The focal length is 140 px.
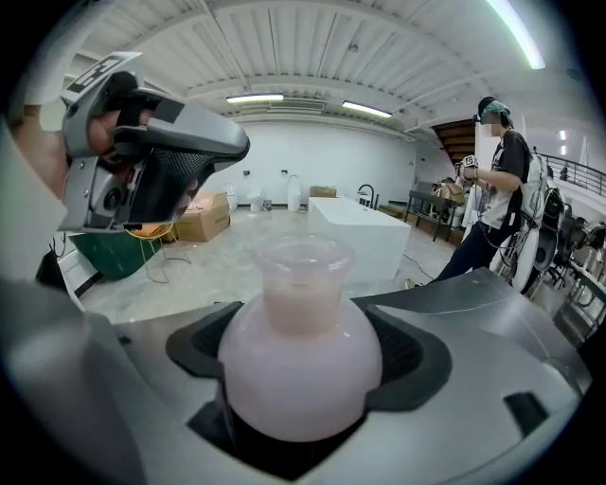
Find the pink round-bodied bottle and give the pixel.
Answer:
[301,355]

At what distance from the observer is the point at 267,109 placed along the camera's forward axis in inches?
110.40

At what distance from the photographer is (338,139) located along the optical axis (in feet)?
11.511

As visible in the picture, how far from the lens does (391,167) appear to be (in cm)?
379.5

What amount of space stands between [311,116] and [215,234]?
3.514 meters

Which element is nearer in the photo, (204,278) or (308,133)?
(204,278)

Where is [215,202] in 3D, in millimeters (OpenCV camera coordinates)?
(-1407, -567, 2088)

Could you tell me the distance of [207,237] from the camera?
6.478ft

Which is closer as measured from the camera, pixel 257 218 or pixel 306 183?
pixel 257 218

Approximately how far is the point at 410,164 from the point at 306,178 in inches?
138.89

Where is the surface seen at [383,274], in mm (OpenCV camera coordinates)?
(794, 360, 1243)

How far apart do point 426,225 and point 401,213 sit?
893mm

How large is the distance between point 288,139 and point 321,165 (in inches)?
46.16

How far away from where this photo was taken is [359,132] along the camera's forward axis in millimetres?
3420

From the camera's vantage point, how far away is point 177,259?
1.498 m

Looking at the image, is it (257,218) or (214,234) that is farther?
(257,218)

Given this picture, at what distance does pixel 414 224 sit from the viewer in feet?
9.805

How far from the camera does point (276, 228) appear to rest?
2553 mm
